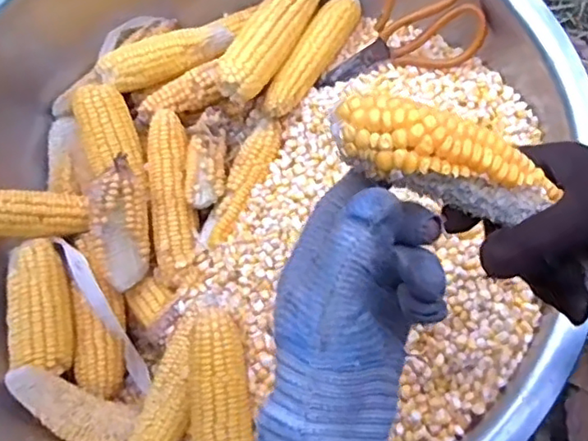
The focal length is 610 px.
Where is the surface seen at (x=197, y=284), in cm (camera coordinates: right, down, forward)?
(-8.7, 5.8, 61.9)

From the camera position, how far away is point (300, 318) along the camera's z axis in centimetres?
26.1

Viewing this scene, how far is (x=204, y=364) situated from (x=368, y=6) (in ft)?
1.447

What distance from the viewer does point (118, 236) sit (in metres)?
0.629

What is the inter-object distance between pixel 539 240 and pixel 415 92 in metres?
0.391

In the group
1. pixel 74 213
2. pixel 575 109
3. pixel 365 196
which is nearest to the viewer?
pixel 365 196

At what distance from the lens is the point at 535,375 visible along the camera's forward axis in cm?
46.1

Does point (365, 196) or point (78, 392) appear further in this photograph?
point (78, 392)

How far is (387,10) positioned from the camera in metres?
0.623

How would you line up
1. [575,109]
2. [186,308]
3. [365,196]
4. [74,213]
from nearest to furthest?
[365,196]
[575,109]
[186,308]
[74,213]

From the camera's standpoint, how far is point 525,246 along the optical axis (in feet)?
0.850

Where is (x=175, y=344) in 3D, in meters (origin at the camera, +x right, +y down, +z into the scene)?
(-0.101, 0.109, 0.590)

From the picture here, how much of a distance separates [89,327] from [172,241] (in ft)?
0.364

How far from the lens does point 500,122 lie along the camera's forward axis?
58.0cm

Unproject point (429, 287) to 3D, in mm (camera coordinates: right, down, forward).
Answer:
(64, 30, 278)

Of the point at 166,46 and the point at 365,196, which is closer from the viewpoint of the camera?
the point at 365,196

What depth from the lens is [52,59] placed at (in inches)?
30.04

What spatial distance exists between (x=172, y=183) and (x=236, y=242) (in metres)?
0.094

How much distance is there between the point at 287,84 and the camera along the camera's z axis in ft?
2.133

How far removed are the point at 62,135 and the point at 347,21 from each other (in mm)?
343

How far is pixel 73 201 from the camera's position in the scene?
2.207 feet

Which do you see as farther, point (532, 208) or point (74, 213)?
point (74, 213)

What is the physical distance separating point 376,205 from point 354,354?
62 mm
